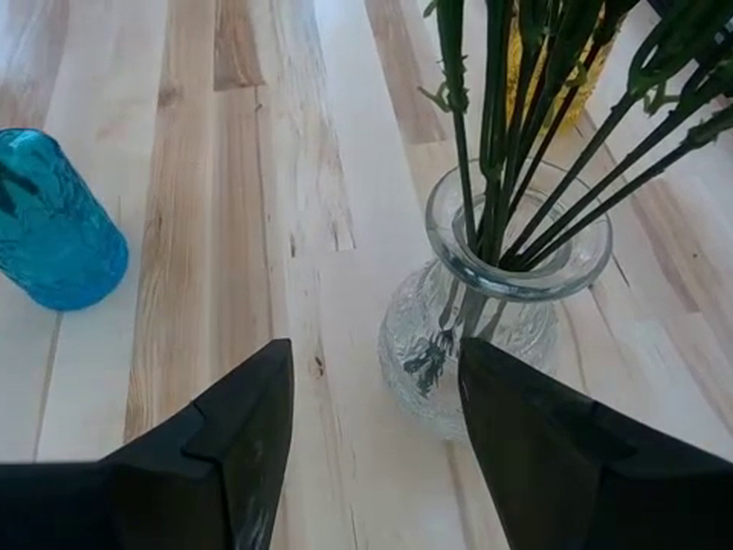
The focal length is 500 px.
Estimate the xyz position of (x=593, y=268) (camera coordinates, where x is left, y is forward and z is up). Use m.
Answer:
(-0.064, 0.146, 0.002)

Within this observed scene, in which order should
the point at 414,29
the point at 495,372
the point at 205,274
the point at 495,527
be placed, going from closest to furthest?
the point at 495,372, the point at 495,527, the point at 205,274, the point at 414,29

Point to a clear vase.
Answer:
[489,306]

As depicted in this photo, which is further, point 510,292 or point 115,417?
point 115,417

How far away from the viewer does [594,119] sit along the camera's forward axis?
1.160 ft

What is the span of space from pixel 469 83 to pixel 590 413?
345mm

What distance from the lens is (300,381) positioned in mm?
256

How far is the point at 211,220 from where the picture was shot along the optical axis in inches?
12.26

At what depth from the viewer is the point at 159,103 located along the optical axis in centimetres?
37.2

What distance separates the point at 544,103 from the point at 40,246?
0.236m

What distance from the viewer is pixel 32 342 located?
0.876ft

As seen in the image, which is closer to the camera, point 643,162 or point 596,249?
point 596,249

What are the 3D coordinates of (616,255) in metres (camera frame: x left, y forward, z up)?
(-0.142, 0.294, 0.011)

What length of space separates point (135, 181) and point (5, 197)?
0.120 meters

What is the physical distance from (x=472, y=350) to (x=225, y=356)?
19.1 cm

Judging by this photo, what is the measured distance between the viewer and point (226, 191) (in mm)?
324

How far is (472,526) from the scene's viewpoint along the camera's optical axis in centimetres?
22.1

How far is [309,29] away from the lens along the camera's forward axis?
415mm
